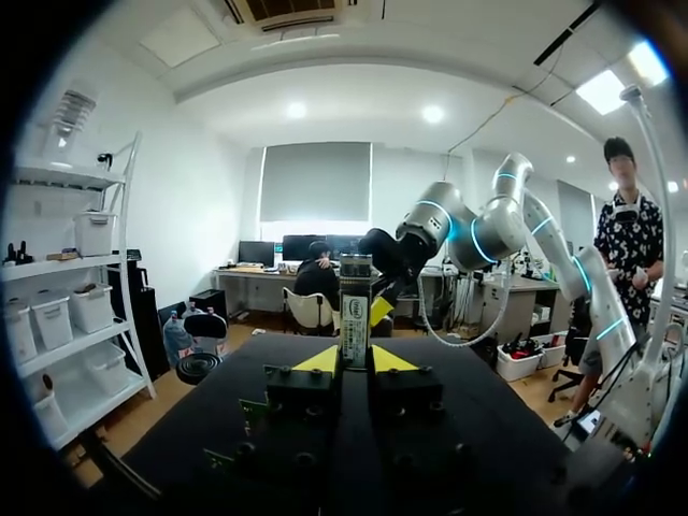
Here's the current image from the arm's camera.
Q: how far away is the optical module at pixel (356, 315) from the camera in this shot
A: That's 0.106 meters.
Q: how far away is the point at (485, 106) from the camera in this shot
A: That's 1.673 meters.
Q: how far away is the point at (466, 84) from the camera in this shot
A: That's 1.404 meters.
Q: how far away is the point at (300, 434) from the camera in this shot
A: That's 0.055 meters.
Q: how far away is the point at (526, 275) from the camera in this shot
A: That's 2.329 meters.
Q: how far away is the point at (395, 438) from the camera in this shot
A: That's 0.055 meters.
